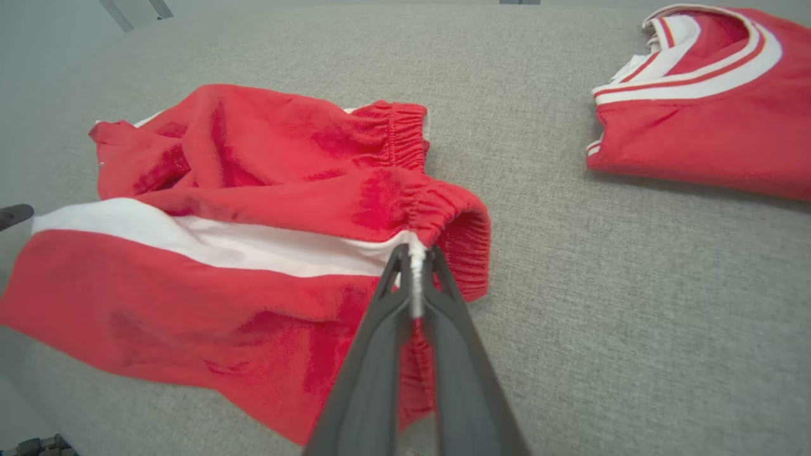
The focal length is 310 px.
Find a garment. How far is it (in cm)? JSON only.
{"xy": [195, 280], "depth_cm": 12.5}
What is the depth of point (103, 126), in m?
0.233
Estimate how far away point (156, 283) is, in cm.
13.1
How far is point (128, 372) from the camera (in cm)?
15.6
